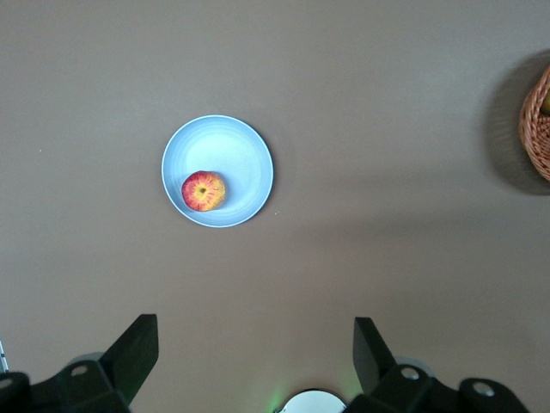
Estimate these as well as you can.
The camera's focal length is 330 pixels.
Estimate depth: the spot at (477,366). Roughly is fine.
~68 cm

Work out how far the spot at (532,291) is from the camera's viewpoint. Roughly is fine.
~64 cm

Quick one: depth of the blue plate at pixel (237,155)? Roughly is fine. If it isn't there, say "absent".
~60 cm

